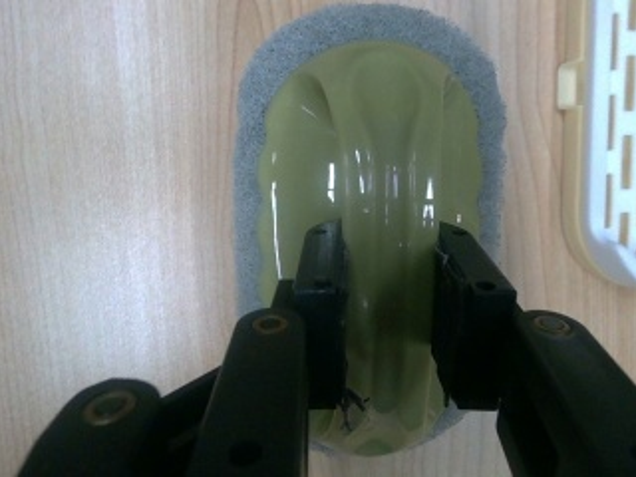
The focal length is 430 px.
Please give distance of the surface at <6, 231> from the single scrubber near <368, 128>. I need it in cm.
About 13.8cm apart.
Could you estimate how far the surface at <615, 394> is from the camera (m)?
It's about 0.055m away.
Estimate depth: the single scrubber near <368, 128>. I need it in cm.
Somewhere near 9.0cm.
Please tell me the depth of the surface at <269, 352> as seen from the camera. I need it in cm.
6.6cm.
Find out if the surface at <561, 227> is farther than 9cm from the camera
yep
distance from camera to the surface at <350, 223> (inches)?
Close to 3.6in.
